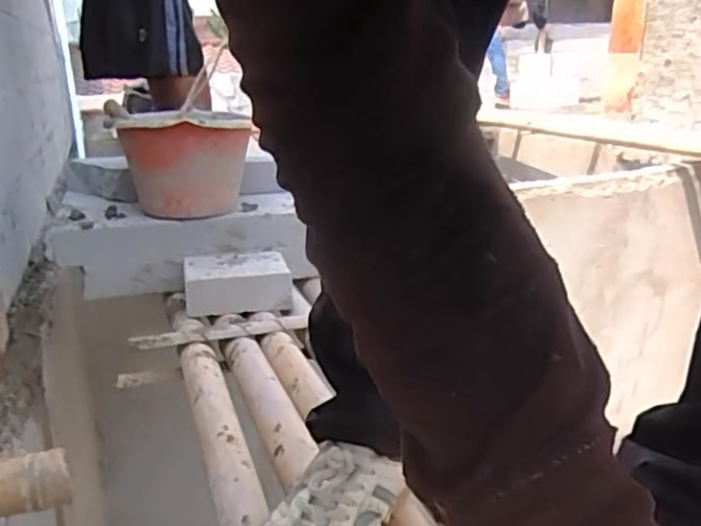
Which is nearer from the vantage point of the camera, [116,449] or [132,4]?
[132,4]

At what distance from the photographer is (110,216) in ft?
4.18

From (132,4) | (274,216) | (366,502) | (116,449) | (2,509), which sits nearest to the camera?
(366,502)

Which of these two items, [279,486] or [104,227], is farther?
[104,227]

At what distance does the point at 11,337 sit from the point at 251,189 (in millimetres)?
534

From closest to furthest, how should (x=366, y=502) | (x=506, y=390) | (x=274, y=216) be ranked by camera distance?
(x=506, y=390), (x=366, y=502), (x=274, y=216)

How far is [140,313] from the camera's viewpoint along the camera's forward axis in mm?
2406

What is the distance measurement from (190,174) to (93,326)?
3.769 ft

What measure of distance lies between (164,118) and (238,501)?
77.6 centimetres

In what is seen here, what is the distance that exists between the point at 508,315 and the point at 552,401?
0.101 feet

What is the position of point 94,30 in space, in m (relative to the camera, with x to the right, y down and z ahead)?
(-0.710, -0.645, 1.782)

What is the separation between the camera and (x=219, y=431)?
0.82 meters

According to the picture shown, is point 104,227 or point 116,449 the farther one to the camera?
point 116,449

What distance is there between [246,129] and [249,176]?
0.423ft

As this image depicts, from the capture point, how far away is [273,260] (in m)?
1.27

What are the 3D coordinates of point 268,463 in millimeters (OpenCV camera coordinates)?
(-100, 245, 786)

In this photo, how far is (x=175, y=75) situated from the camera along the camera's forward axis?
5.417 ft

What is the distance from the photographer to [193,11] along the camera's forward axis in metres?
1.68

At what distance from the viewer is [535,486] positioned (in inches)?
7.45

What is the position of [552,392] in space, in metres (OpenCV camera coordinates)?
(0.063, 0.040, 0.200)

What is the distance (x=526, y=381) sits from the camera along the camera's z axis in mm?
201

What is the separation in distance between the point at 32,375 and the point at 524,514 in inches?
43.23

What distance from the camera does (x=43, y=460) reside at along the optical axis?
699 mm
